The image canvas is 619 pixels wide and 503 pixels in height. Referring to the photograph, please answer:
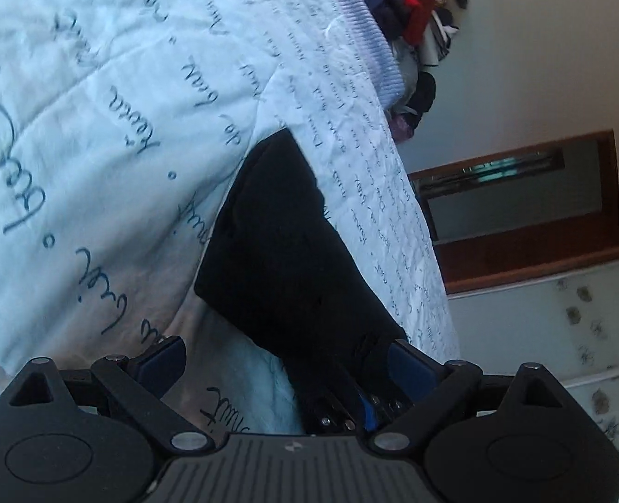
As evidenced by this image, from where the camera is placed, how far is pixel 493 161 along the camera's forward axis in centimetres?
242.5

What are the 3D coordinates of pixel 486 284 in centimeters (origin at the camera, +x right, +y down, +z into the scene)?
(99.1, 17.6, 174.5)

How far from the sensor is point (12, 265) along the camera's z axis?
0.088m

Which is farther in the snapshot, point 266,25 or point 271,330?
point 266,25

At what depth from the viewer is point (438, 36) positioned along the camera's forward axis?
1.721 m

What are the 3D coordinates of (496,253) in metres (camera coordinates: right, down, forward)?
(1.439, 0.005, 2.376)

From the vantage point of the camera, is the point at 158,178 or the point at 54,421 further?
the point at 158,178

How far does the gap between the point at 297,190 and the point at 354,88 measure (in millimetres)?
391

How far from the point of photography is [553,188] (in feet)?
11.146

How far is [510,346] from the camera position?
4.385 ft

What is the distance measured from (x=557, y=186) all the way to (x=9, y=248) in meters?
4.624

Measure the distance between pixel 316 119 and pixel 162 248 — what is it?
25.6 cm

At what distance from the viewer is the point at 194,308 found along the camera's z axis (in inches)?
6.51

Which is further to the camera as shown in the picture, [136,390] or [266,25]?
[266,25]

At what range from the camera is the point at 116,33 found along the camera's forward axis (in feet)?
0.460

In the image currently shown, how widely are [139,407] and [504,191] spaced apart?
454.2cm

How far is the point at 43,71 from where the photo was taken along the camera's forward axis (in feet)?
0.335
